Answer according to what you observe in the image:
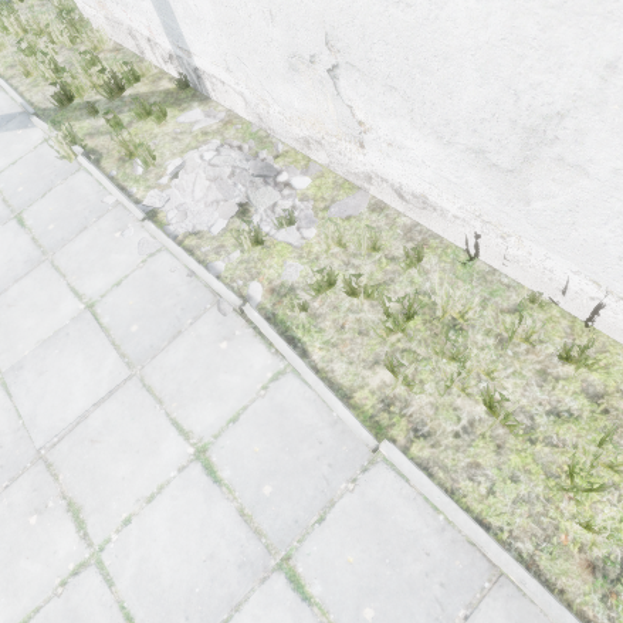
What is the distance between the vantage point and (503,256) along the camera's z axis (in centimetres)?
371

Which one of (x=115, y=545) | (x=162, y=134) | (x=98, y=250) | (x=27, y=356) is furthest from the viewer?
(x=162, y=134)

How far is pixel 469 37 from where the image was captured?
250 cm

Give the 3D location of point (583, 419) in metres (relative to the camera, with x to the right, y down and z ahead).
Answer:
(1.88, 0.74, 3.25)

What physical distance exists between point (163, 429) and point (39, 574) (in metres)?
1.31

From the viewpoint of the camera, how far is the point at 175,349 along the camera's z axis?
4.10m

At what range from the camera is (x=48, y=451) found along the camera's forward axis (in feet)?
12.7

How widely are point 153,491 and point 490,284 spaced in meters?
3.17

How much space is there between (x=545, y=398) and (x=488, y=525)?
98cm

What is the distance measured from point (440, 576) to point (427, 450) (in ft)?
2.51

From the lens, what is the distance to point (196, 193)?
193 inches

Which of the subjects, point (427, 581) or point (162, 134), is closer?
point (427, 581)

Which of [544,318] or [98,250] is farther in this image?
[98,250]

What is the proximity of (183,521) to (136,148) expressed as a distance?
4255 mm

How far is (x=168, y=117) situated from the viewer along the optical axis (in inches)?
228

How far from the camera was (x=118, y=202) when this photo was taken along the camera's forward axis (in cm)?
518

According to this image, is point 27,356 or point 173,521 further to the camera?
point 27,356

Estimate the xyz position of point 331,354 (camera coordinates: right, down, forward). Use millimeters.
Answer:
(160, 346, 3812)

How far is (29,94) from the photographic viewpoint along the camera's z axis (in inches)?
265

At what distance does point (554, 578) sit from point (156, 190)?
16.2 feet

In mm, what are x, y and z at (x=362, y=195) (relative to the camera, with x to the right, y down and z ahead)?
(511, -1185, 4554)

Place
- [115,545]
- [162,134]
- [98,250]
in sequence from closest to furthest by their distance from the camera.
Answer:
[115,545] → [98,250] → [162,134]

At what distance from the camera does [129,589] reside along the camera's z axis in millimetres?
3256
